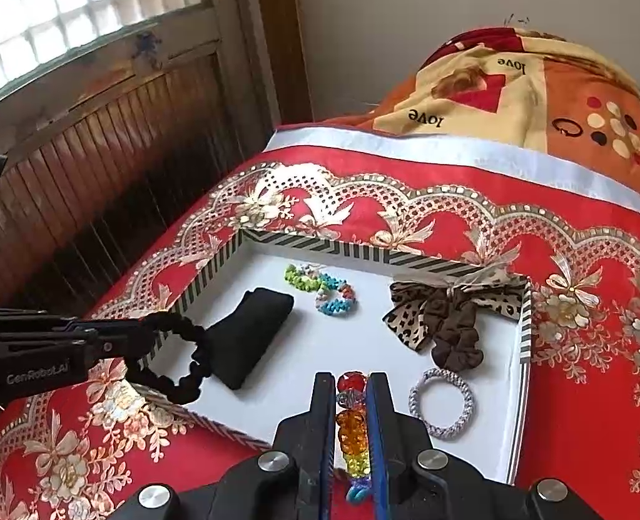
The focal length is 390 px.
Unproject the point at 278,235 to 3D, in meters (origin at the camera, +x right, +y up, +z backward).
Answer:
(-0.048, 0.028, -0.437)

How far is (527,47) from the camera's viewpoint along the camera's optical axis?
55.9 centimetres

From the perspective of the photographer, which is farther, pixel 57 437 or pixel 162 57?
pixel 162 57

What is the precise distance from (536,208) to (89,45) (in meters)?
0.66

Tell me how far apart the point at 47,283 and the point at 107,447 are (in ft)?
1.05

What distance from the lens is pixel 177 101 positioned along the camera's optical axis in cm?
63.1

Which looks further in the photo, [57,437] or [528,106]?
[528,106]

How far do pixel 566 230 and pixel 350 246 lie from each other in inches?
10.37

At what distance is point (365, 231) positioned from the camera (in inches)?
18.49

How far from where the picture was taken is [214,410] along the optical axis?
311mm

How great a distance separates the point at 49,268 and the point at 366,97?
73.9cm

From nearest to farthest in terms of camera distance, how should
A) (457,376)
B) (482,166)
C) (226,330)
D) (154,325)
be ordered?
(154,325)
(457,376)
(226,330)
(482,166)

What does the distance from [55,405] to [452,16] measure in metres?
0.89

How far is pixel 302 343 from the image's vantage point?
1.166 feet

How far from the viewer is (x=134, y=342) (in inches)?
8.09

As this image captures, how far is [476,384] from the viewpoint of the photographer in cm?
29.4

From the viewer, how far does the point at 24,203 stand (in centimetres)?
42.1

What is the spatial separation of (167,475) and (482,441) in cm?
25.8

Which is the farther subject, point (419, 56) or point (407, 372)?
point (419, 56)

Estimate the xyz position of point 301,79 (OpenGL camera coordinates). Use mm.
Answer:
(-48, 437, -865)

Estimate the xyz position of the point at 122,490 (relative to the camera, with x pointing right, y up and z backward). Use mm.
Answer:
(-174, -193, -257)

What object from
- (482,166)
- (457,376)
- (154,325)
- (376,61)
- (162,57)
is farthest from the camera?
(376,61)

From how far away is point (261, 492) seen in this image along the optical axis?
62 millimetres
